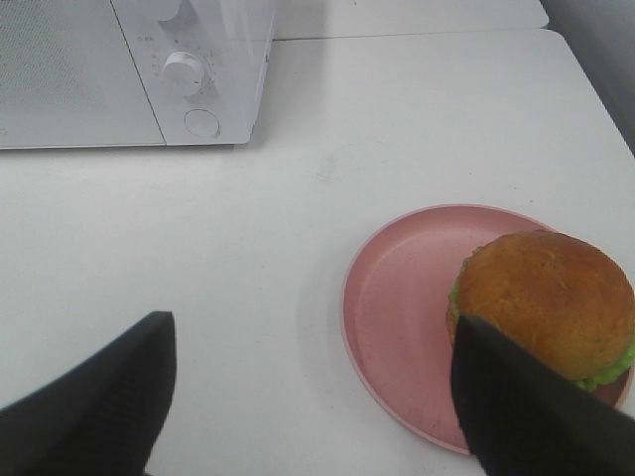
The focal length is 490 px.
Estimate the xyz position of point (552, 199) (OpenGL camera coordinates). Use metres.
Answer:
(0.219, 0.019, -0.467)

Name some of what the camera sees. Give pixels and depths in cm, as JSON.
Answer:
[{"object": "table", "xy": [249, 258], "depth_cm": 44.8}, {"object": "pink plate", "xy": [397, 298], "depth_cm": 39.9}, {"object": "burger", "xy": [545, 302], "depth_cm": 27.6}]

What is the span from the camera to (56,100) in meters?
0.50

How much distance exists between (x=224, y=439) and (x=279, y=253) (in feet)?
0.53

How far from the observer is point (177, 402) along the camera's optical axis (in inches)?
14.45

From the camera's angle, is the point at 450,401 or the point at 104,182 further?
the point at 104,182

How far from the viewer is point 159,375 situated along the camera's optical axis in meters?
0.10

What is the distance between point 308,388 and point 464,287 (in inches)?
5.44

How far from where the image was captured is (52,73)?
0.47 metres

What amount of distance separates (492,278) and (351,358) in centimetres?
11.4

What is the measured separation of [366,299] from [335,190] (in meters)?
0.14

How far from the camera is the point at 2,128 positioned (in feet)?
1.72

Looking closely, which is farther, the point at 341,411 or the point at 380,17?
the point at 380,17

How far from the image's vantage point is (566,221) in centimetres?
44.9

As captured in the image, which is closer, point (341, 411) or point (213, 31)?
point (341, 411)

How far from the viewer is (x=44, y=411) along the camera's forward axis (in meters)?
0.07

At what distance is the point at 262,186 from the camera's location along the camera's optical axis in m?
0.51

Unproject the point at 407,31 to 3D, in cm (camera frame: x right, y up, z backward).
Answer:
(12.2, 25.8, -68.1)
